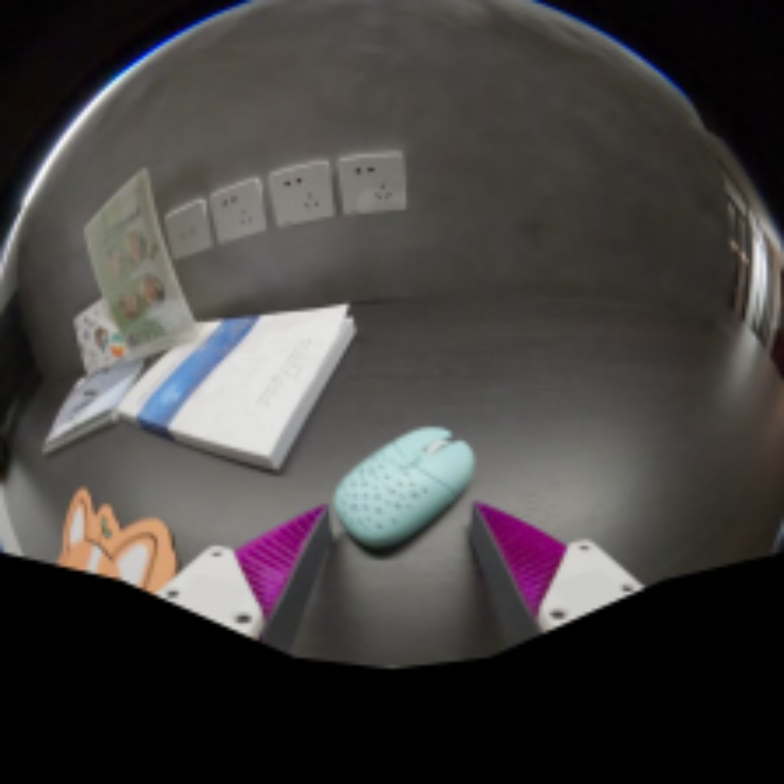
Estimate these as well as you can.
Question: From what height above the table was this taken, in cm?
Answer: 19.5cm

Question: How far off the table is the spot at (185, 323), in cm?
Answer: 5.2cm

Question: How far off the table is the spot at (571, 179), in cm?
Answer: 21.3cm

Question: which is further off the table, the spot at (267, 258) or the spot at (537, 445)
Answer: the spot at (267, 258)

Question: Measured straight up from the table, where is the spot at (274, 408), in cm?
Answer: 2.4cm

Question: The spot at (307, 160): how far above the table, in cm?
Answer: 24.0cm

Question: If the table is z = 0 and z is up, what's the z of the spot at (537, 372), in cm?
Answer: 0.0cm

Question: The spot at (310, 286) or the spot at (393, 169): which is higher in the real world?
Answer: the spot at (393, 169)

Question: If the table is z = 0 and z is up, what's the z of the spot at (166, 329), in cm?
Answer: 5.1cm

